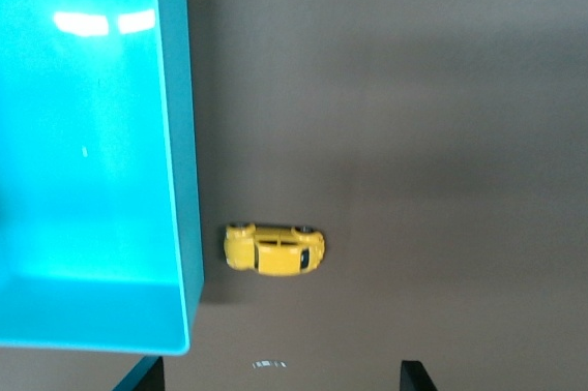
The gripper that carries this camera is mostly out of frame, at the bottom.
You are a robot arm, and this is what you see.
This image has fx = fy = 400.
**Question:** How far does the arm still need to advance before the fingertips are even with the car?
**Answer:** ~0.24 metres

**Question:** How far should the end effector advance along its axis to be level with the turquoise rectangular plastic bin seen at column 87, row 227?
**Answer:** ~0.27 metres

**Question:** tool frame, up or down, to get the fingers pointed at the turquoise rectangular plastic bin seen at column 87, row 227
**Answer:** up

